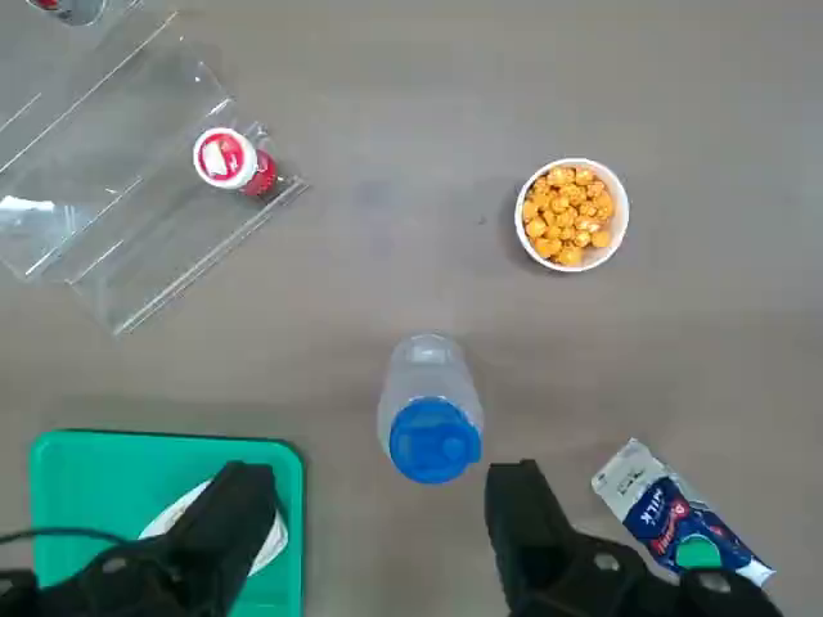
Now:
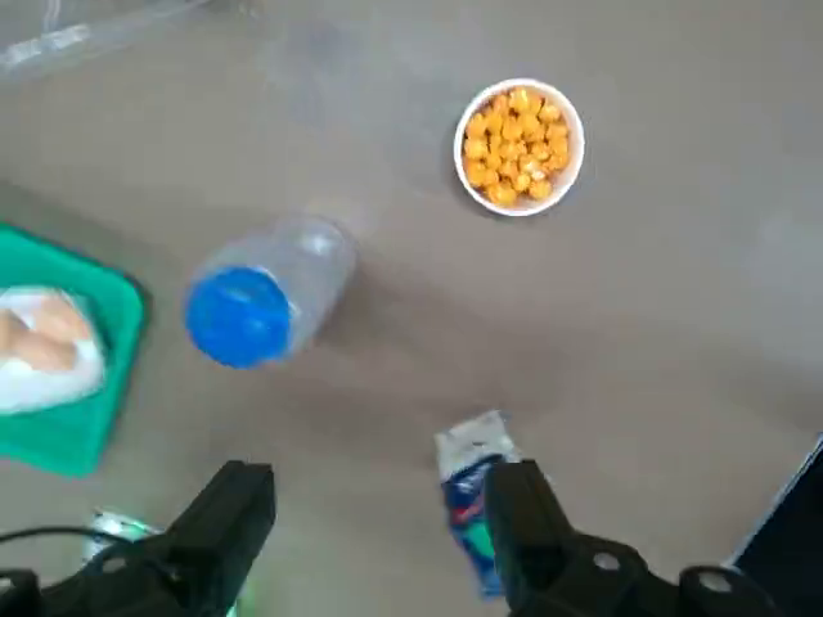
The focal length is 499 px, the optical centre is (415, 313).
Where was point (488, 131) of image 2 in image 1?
[539, 211]
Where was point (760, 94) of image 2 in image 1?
[747, 88]
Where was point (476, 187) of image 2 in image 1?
[548, 258]
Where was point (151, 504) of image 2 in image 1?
out of view
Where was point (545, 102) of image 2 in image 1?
[577, 170]
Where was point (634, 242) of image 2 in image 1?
[694, 247]
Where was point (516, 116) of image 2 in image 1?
[557, 190]
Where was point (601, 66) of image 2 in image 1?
[604, 121]
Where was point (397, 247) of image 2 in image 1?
[494, 330]
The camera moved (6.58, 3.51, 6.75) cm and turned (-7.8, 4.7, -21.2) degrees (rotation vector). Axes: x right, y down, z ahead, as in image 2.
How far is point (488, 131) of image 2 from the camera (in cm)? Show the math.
Match in image 1: (539, 211)
Lens distortion: small
With the camera's turn undone = (539, 211) rotated by (7.8, -4.7, 21.2) degrees = (541, 188)
Shift in y = 188 - 131 = 57 px
Pixels from centre = 188 - 313 = -125 px
Depth = (focal length * move down - pixels from centre * move ahead) / shift = (499 * 3.51 - (-125) * 6.75) / 57 = (1751.49 - (-843.75)) / 57 = 2595.24 / 57 = 45.5 cm
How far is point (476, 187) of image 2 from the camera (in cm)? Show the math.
Match in image 1: (548, 258)
Lens distortion: small
With the camera's turn undone = (548, 258) rotated by (7.8, -4.7, 21.2) degrees = (531, 236)
Shift in x = 531 - 476 = 55 px
Pixels from centre = 531 - 415 = 116 px
Depth = (focal length * move right - pixels from centre * move ahead) / shift = (499 * 6.58 - 116 * 6.75) / 55 = (3283.42 - 783) / 55 = 2500.42 / 55 = 45.5 cm
